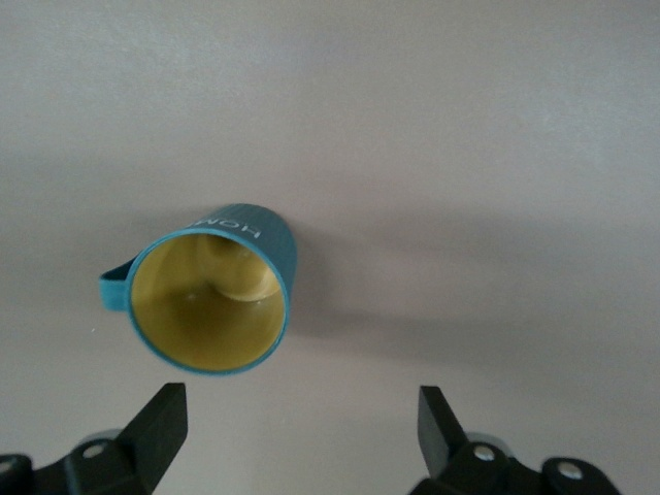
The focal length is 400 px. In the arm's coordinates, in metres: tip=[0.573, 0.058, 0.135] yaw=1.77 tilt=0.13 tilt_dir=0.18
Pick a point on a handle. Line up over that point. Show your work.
Handle: pixel (113, 281)
Going straight down, the gripper lands at: (316, 282)
Gap right in the image: about -0.112 m
Gap up in the image: about 0.027 m
Image right, in the arm's axes = (cos(yaw), sin(yaw)) = (cos(1.77), sin(1.77)) = (-0.198, 0.980)
Image up, in the arm's axes = (-sin(yaw), cos(yaw)) = (-0.980, -0.198)
Move = gap right * image right + gap up * image up = -0.112 * (-0.198, 0.980) + 0.027 * (-0.980, -0.198) = (-0.004, -0.115) m
New position = tip + move = (0.573, 0.058) + (-0.004, -0.115) = (0.569, -0.057) m
Distance to move = sqrt((-0.004)^2 + (-0.115)^2) = 0.115 m
Lined up to begin with (within 0.02 m)? 0.115 >= 0.02, so no
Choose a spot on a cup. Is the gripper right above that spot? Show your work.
Cup: pixel (204, 293)
Going straight down, the gripper lands at: (316, 282)
Gap right in the image: about -0.080 m
Gap up in the image: about -0.002 m
Image right, in the arm's axes = (cos(yaw), sin(yaw)) = (cos(1.77), sin(1.77)) = (-0.198, 0.980)
Image up, in the arm's axes = (-sin(yaw), cos(yaw)) = (-0.980, -0.198)
Move = gap right * image right + gap up * image up = -0.080 * (-0.198, 0.980) + (-0.002) * (-0.980, -0.198) = (0.018, -0.078) m
New position = tip + move = (0.573, 0.058) + (0.018, -0.078) = (0.591, -0.020) m
Distance to move = sqrt(0.018^2 + (-0.078)^2) = 0.080 m
Lined up (within 0.02 m)? 0.080 >= 0.02, so no
